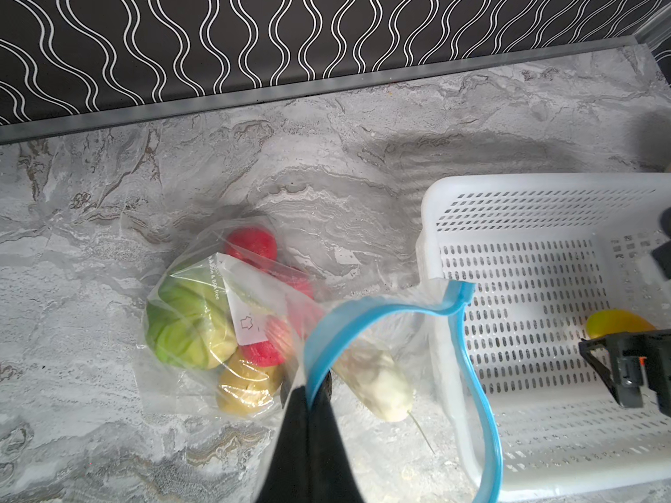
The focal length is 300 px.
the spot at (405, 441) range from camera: 35.5 centimetres.
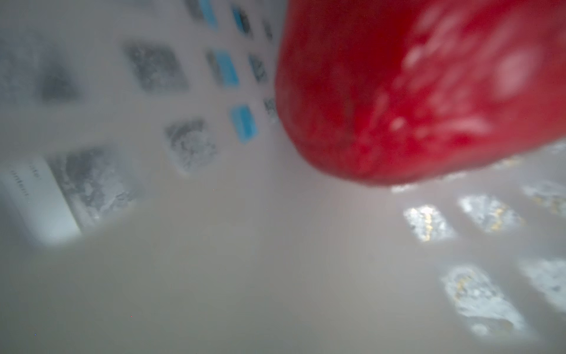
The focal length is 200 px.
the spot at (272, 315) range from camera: 11.3 centimetres.
